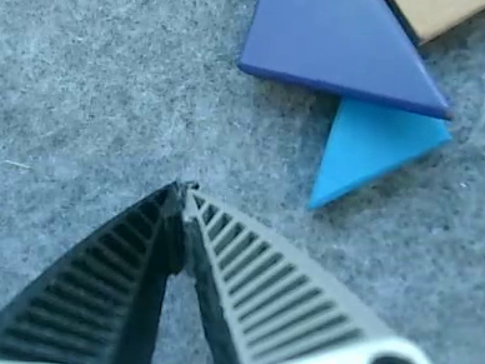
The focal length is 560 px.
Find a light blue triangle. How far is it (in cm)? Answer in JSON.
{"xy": [373, 139], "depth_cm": 12.1}
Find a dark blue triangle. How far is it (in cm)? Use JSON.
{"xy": [325, 33], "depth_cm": 12.1}
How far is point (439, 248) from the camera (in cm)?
12.6
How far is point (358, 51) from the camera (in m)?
0.117
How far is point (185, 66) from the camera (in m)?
0.139
